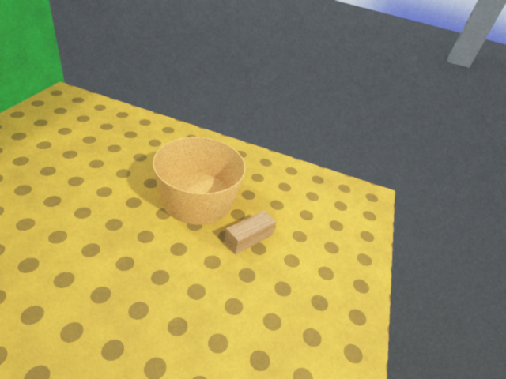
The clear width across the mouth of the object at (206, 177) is 132 mm.
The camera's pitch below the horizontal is 41 degrees.
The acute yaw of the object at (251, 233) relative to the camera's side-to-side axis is 38 degrees.
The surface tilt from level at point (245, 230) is 1 degree.
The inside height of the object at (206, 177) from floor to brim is 67 mm.
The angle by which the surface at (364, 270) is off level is 0 degrees.
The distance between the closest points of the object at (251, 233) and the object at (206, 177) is 34 mm.
